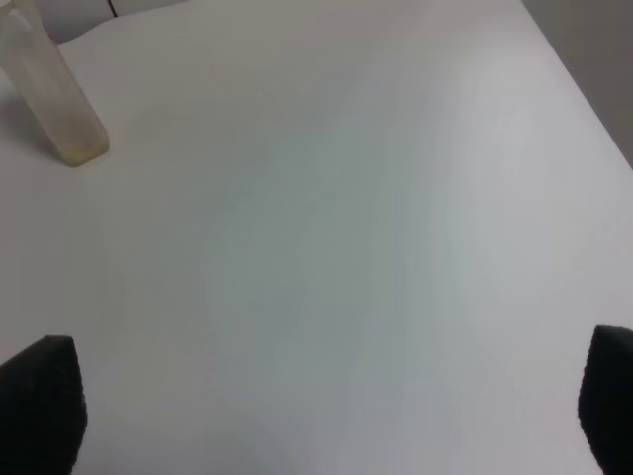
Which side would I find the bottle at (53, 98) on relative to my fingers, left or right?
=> left
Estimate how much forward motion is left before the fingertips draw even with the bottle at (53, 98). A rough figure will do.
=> about 40 cm
